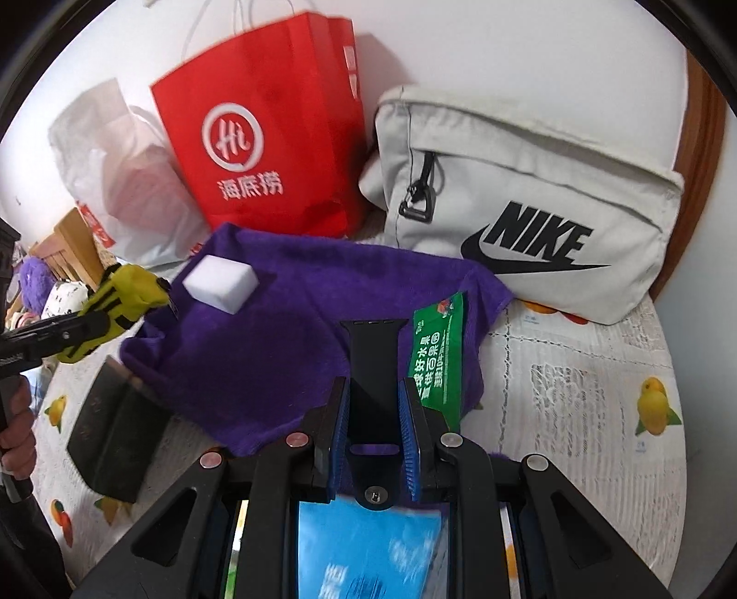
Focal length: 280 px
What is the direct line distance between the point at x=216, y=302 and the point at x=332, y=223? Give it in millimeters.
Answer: 158
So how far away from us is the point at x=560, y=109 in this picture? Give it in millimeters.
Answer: 229
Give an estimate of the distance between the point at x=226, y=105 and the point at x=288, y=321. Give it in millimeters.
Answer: 242
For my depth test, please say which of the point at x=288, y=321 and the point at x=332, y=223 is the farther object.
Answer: point at x=332, y=223
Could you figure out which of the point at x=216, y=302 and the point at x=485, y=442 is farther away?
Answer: point at x=216, y=302
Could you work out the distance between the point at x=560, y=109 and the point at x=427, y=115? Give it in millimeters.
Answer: 211
